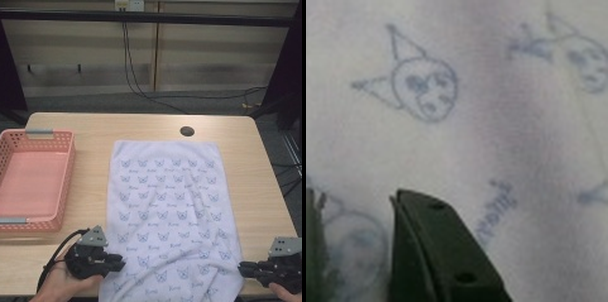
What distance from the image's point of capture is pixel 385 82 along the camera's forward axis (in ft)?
0.504

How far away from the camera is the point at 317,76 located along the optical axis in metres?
0.140

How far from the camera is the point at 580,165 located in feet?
0.536

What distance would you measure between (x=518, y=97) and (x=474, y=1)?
0.033 meters

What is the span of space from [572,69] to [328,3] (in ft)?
0.266

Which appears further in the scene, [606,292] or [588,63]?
[588,63]

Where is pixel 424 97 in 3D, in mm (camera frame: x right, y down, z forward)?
(-9, -15, 160)

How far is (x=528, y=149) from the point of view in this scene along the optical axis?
0.167 metres

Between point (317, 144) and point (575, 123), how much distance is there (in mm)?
76

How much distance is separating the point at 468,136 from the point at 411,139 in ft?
0.066

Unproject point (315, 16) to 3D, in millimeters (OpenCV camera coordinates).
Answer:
(-38, -36, 150)

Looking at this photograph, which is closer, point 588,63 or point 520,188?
point 520,188

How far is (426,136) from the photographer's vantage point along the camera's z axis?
0.503ft

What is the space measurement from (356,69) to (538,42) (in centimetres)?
5.7

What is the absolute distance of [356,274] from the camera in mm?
117

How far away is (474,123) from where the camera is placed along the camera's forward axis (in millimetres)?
166

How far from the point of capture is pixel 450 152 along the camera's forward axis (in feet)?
0.512

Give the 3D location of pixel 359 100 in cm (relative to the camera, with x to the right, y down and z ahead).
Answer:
(-2.5, -1.3, 14.5)

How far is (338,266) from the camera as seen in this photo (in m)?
0.116

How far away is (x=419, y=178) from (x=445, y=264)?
2.48 inches
